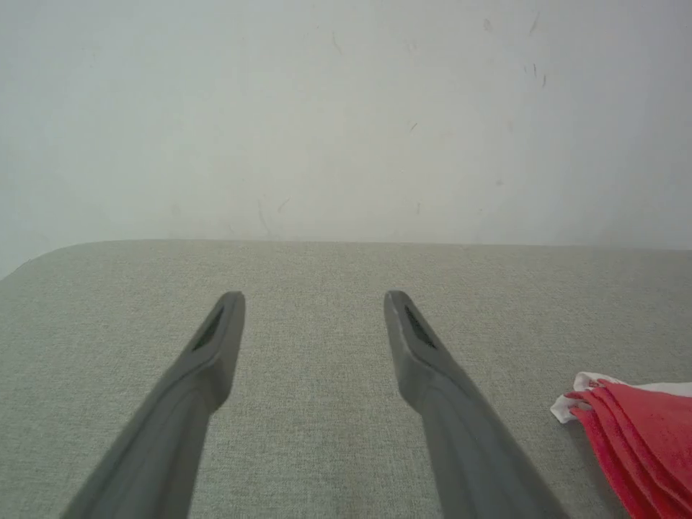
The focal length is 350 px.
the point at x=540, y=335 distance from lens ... 29.1 cm
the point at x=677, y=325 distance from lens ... 31.4 cm
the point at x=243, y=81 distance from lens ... 51.8 cm
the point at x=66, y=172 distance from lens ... 56.7 cm
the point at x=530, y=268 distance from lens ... 40.3 cm
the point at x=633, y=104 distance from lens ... 55.5 cm
